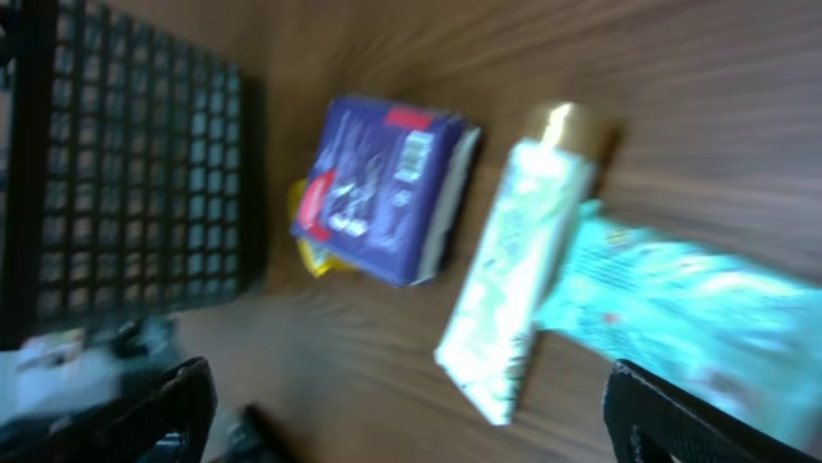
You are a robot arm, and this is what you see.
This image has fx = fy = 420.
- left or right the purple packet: left
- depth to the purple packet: 0.303 metres
